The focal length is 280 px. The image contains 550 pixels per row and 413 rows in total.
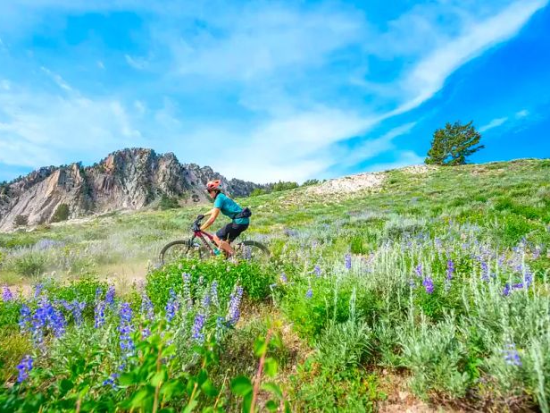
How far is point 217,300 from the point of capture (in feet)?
12.2

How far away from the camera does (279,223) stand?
16.7m

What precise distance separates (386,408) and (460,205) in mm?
13938

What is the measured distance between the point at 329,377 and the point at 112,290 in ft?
9.63

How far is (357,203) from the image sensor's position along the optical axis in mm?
23587

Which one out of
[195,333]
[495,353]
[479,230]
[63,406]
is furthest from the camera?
[479,230]

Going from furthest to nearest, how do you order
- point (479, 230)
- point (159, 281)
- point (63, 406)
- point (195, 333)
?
point (479, 230) → point (159, 281) → point (195, 333) → point (63, 406)

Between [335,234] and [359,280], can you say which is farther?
[335,234]

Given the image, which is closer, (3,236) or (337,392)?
(337,392)

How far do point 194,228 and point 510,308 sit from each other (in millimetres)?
6275

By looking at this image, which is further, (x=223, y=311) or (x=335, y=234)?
(x=335, y=234)

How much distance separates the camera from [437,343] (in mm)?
2481

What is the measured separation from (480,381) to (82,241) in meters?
14.3

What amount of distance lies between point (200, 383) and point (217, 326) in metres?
1.83

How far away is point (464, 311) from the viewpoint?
11.0 feet

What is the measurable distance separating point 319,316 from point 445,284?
1.65 metres

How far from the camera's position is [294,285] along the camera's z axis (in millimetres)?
4622

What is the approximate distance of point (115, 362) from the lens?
2.37m

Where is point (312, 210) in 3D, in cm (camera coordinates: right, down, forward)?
(284, 33, 2194)

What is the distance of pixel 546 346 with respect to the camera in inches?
86.3

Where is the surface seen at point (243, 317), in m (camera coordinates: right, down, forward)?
(-0.50, 1.74, 4.34)

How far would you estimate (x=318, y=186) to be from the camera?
36.7m

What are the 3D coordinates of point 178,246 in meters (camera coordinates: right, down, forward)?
(-2.81, 1.15, 7.94)
